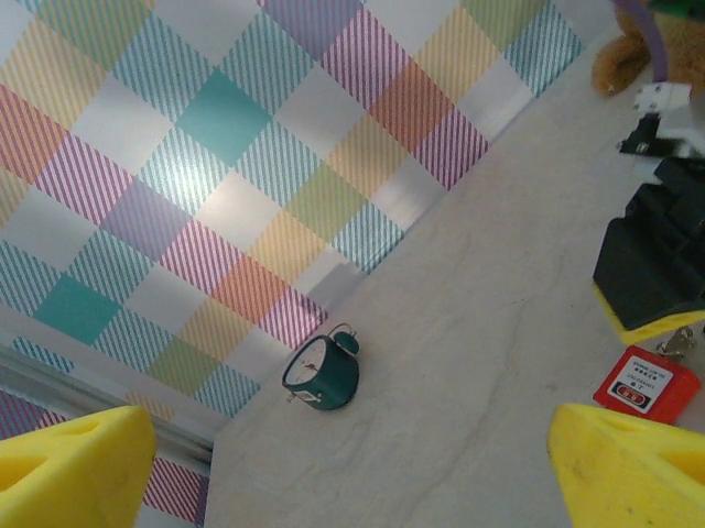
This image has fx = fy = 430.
Q1. When the wrist drifts left in the image from above the alarm clock, is it going toward or away from the red padlock?
A1. away from

Q2. Mirror this picture across its vertical midline: is the red padlock now right or left of centre?
A2. left

Q3. A shout from the camera bounces off each object. Which of the red padlock or the alarm clock sends its echo back slower?
A3. the alarm clock

